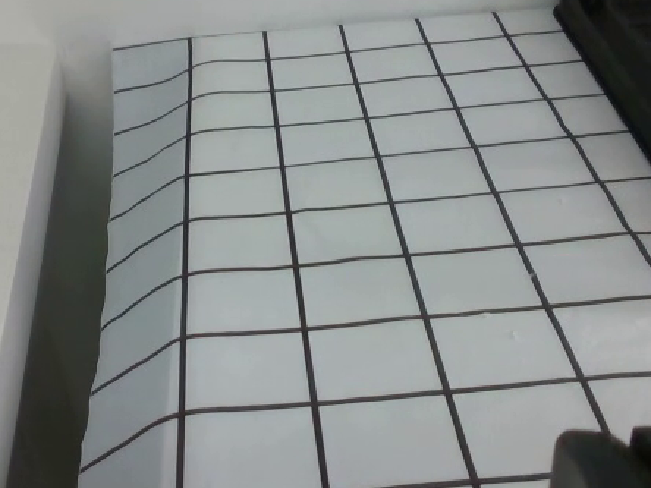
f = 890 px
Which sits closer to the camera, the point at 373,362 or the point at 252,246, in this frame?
The point at 373,362
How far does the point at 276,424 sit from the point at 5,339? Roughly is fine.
About 0.13 m
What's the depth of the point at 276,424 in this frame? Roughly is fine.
About 0.34 m
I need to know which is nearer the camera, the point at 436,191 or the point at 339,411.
The point at 339,411
